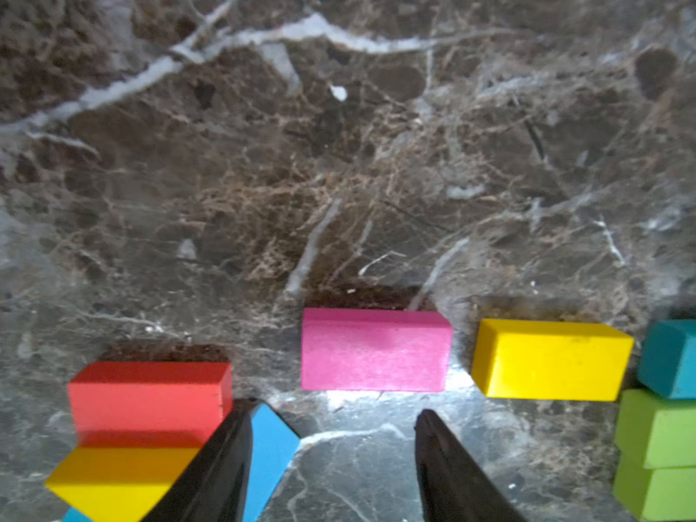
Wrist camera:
1. Compute the real length of the magenta brick seen at (382, 350).
A) 2.3 in
B) 4.0 in
A
2. How far is the blue brick seen at (274, 437) located from the yellow brick seen at (535, 359)?
A) 4.6 in
B) 10.1 in
C) 2.1 in
D) 1.0 in
A
